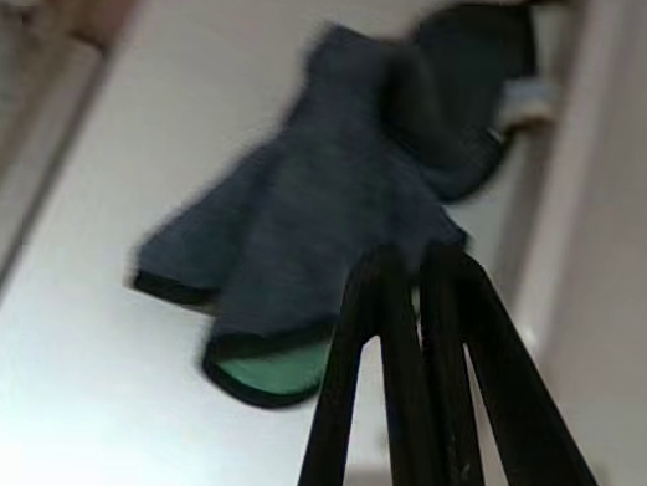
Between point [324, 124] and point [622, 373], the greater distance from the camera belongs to point [622, 373].
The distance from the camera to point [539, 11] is 444 mm.
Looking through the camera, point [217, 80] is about 424 mm away.
